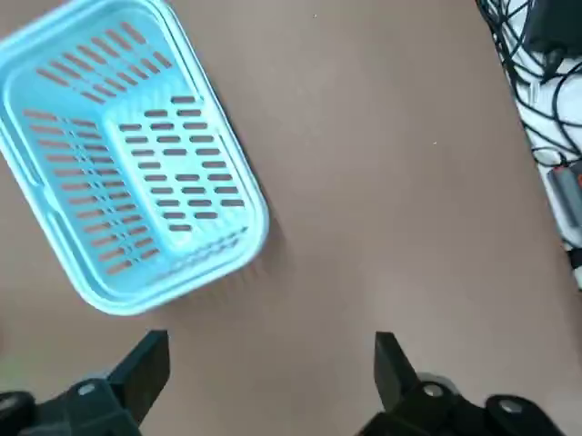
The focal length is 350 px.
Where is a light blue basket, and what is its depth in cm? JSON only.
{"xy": [122, 152], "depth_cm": 55.8}
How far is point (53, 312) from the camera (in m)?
0.603
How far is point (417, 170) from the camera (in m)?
0.538
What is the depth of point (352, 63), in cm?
52.6
